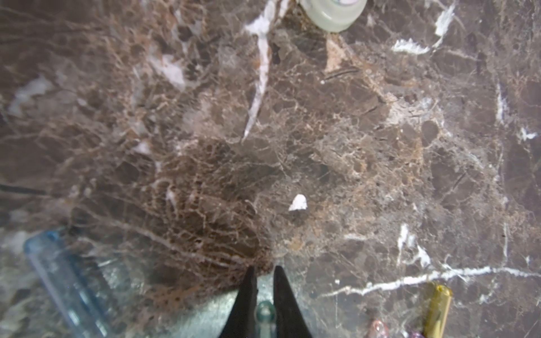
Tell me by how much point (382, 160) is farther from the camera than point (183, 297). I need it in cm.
2.8 cm
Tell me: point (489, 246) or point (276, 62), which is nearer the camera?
point (276, 62)
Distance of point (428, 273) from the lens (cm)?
14.2 cm
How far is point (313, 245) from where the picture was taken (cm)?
10.8 cm
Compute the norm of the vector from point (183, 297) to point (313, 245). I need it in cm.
7.0 cm
